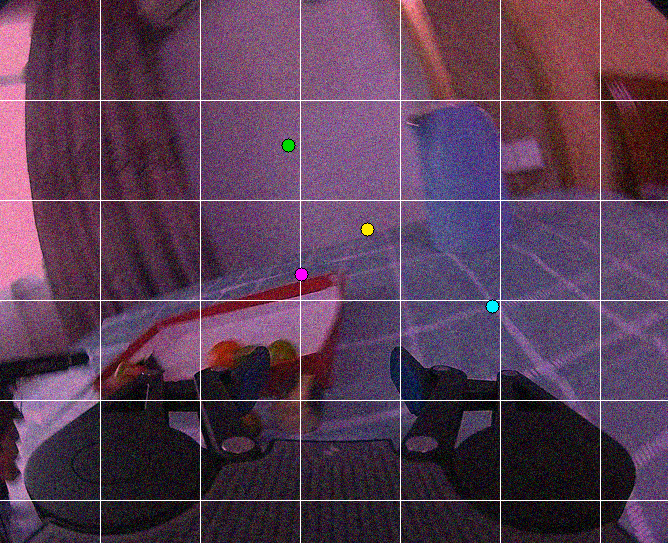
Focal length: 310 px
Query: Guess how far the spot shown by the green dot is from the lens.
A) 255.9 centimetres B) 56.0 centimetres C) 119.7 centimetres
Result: C
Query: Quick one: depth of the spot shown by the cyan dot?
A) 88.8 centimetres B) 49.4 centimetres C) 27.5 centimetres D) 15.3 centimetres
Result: C
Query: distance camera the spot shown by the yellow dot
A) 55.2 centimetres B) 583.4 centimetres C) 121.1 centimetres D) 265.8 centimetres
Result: C
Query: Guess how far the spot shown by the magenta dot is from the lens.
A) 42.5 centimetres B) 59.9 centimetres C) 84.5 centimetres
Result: B
